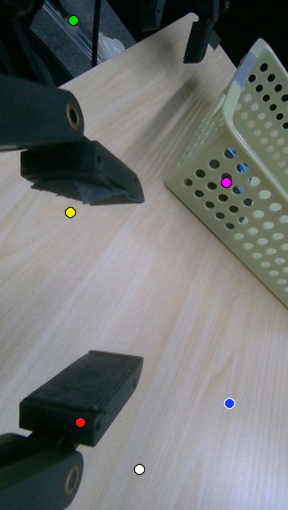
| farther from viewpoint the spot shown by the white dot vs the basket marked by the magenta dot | basket marked by the magenta dot |
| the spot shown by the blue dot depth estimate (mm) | 208 |
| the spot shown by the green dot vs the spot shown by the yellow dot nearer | spot shown by the yellow dot |
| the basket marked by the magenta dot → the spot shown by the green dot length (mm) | 1411 |
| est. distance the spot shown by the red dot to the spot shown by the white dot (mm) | 123 |
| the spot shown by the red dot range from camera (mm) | 67 |
